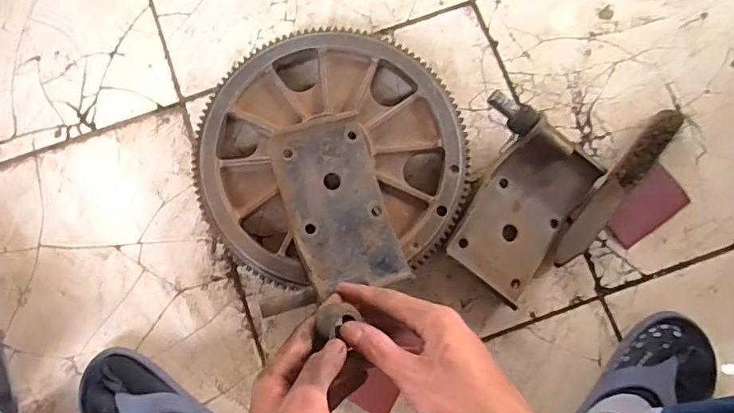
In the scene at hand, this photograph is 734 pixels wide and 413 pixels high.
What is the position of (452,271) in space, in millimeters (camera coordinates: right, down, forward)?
(101, 78, 630)

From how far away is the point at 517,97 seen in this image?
671mm

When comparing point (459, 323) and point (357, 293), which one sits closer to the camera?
point (459, 323)

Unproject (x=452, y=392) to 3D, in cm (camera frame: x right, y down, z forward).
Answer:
(5.1, 11.3, 32.3)

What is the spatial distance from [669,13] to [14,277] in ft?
2.94

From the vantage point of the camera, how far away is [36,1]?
0.66 m

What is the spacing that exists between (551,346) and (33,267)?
640mm

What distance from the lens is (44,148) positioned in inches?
25.04

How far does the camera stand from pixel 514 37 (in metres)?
0.68

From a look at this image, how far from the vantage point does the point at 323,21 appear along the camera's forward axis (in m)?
0.67

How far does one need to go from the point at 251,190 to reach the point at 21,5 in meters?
0.42

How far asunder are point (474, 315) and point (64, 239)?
0.51 m

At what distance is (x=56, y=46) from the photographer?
0.65m

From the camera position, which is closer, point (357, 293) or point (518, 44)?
point (357, 293)

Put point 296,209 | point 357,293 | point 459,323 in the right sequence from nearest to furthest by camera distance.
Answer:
point 459,323 → point 357,293 → point 296,209

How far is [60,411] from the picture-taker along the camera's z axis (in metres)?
0.59

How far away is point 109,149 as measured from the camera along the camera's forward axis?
25.24 inches

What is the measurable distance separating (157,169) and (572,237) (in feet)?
1.71

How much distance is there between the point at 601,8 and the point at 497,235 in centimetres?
33.1

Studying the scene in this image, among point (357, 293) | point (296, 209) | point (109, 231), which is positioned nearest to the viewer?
point (357, 293)

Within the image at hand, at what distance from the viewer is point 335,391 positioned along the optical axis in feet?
1.28

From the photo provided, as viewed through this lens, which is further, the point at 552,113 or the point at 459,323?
the point at 552,113

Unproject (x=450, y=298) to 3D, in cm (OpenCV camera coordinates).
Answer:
(9.9, 11.0, 63.3)
